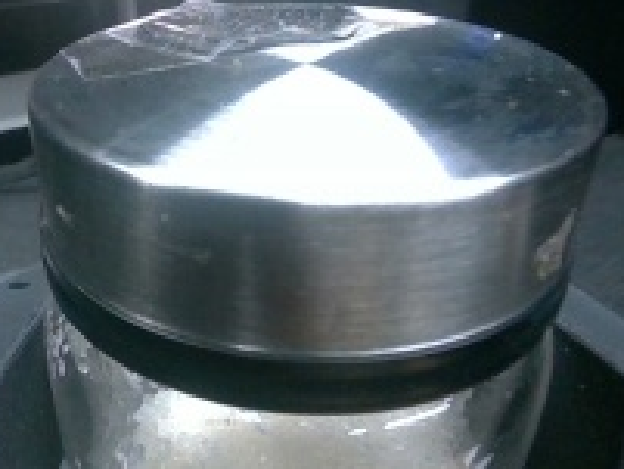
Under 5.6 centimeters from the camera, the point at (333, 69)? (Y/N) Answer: N
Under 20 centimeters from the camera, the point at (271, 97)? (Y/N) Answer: Y
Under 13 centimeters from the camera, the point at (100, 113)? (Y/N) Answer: Y
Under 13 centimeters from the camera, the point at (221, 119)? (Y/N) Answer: Y
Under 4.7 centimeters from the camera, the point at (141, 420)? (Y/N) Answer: N
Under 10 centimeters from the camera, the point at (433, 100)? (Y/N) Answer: Y
